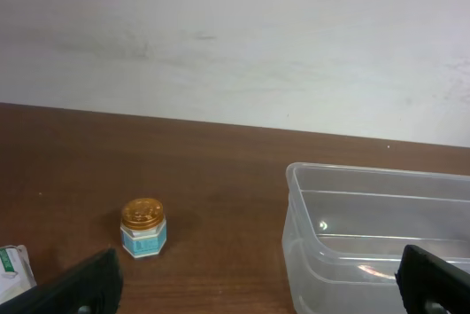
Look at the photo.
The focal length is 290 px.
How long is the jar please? 58 mm
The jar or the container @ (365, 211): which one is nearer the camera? the jar
